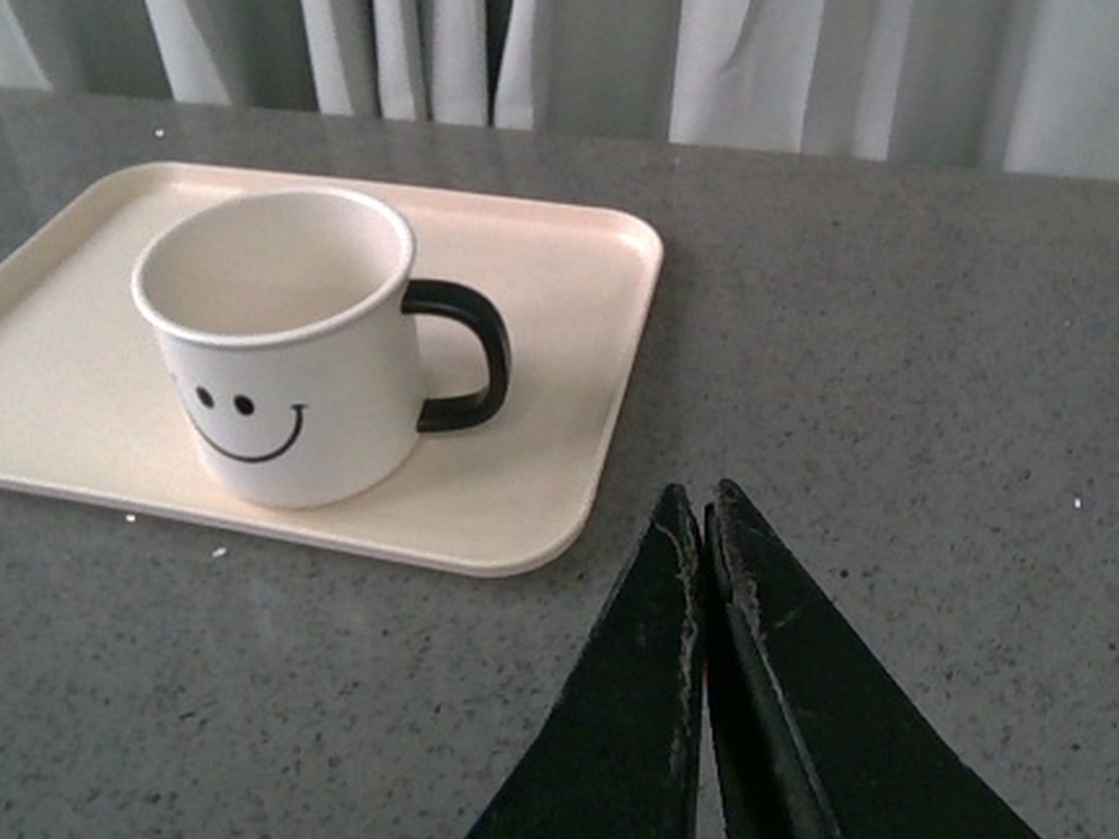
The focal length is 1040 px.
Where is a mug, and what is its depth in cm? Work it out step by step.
Pixel: (281, 301)
Endpoints: (268, 193), (387, 471)
Size in the image = √((387 - 268)² + (471 - 193)²) = 302 px
Real size ≈ 11.6 cm
Distance from the camera = focal length · real size / size in the image = 1040 · 11.6 / 302 = 39.9 cm
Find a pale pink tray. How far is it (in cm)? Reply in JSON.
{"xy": [32, 387], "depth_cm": 43.4}
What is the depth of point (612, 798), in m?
0.061
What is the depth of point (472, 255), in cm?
51.5
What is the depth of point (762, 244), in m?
0.527
